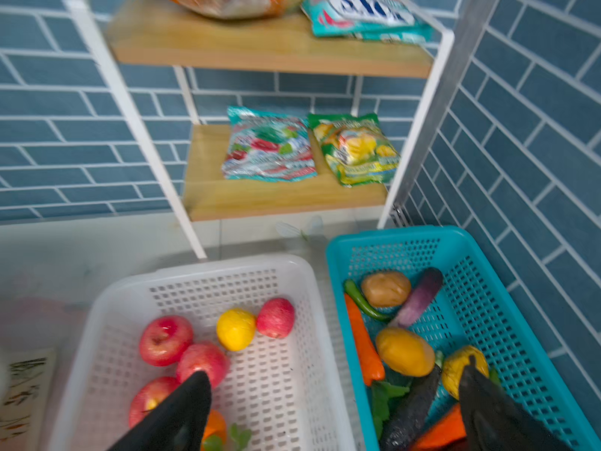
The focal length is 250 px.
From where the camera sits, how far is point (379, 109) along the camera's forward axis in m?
0.496

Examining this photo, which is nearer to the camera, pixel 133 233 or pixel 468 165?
pixel 468 165

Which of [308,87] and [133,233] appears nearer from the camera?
[308,87]

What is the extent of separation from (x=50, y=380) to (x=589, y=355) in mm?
691

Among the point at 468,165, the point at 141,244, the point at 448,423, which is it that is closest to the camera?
the point at 448,423

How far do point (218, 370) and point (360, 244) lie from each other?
0.864ft

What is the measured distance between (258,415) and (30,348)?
338 millimetres

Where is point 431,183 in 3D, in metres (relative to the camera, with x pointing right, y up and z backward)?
(0.294, 0.087, -0.538)

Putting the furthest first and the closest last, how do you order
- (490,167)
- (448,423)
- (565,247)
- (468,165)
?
(468,165) > (490,167) > (448,423) > (565,247)

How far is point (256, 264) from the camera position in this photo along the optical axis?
372 mm

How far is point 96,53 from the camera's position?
21.1cm

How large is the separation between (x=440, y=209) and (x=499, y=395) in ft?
1.694

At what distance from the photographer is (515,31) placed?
337 millimetres

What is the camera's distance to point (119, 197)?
1.865 feet

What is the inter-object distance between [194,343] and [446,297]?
1.406ft

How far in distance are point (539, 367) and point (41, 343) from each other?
0.697 metres

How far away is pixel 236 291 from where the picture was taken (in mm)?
392

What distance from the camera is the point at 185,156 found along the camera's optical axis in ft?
1.702

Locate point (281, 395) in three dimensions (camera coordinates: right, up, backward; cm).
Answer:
(-2.5, -22.5, -35.6)

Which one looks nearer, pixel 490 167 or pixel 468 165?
pixel 490 167

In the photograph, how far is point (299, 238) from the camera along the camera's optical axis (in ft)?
1.745

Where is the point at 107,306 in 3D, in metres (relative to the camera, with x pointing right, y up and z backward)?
(-0.230, -0.093, -0.334)

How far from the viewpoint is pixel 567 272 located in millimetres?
282
